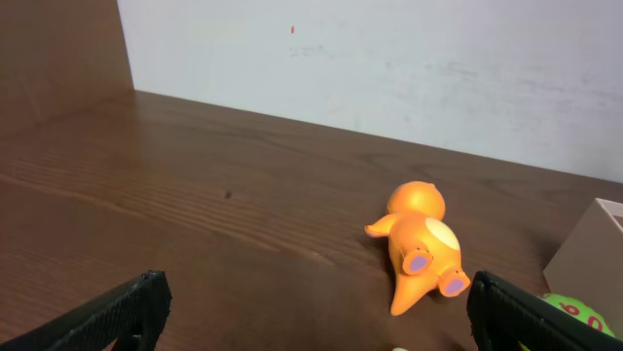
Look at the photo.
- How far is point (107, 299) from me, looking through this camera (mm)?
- 73 mm.
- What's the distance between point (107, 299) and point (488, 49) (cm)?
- 59.3 cm.
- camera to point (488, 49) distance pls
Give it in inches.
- 20.0 in.
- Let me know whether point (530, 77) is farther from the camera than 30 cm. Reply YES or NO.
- YES.
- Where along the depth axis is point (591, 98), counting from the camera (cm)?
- 50.8 cm.
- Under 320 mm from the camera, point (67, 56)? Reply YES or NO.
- NO.
